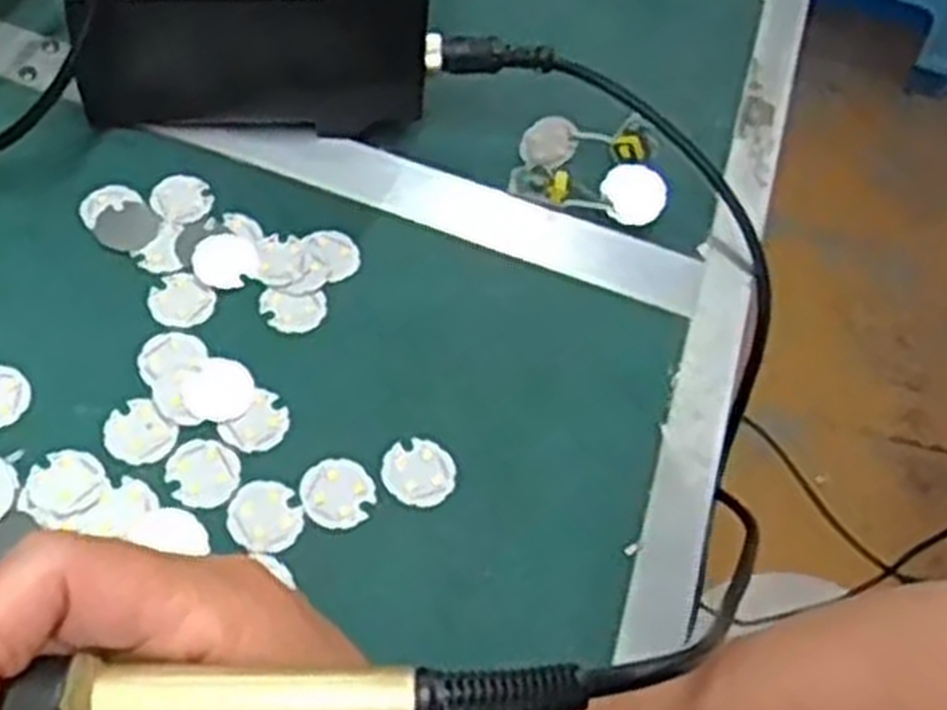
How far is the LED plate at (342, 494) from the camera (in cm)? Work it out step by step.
Edge pixels: (299, 494), (376, 494)
True size ≈ 2.5 cm
Size in pixels = 376 - 299 = 77 px
Focal length ≈ 1140 px
Depth = focal length * true size / size in pixels = 1140 * 2.5 / 77 = 37.0 cm
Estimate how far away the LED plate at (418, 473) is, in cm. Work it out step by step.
Edge pixels: (379, 473), (457, 473)
True size ≈ 2.6 cm
Size in pixels = 457 - 379 = 78 px
Depth = focal length * true size / size in pixels = 1140 * 2.6 / 78 = 38.0 cm
